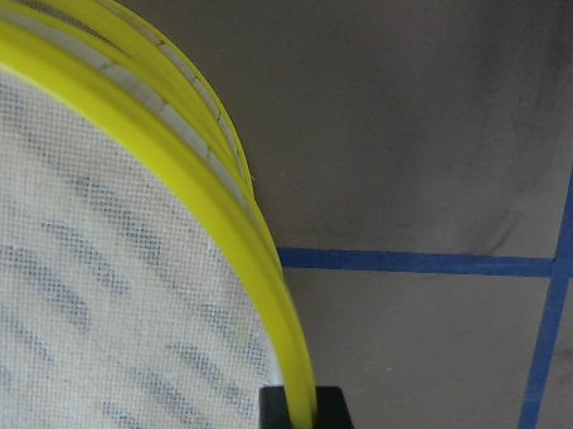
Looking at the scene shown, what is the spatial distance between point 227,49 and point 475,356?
19.4 centimetres

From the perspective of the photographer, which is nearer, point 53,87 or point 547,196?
point 53,87

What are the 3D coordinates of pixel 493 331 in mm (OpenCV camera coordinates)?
(103, 59, 297)

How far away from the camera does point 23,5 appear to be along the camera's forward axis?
0.412 ft

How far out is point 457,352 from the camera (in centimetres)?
29.8

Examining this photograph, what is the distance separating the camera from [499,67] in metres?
0.26

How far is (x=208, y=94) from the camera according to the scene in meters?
0.23

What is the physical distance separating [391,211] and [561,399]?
0.14 metres

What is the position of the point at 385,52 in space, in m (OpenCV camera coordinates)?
(0.043, -0.071, 0.253)

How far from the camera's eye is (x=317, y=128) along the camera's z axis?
260mm

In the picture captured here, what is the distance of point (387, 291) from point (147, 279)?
15.5cm

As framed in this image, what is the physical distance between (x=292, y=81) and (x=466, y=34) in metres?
0.08

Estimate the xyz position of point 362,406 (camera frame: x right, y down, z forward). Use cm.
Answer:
(3.9, 9.9, 30.2)

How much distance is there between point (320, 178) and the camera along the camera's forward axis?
0.873 feet

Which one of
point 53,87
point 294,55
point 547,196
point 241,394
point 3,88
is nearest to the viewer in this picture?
point 53,87

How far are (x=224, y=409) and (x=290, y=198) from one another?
118 millimetres

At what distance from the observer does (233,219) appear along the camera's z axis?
0.12 meters

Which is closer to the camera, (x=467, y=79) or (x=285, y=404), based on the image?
(x=285, y=404)

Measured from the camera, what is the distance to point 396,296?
286mm

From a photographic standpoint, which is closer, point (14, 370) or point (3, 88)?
point (3, 88)

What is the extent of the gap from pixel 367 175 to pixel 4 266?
16.1 centimetres

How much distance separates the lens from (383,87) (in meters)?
0.26

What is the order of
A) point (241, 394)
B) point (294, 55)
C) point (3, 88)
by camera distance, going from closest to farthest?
point (3, 88) → point (241, 394) → point (294, 55)
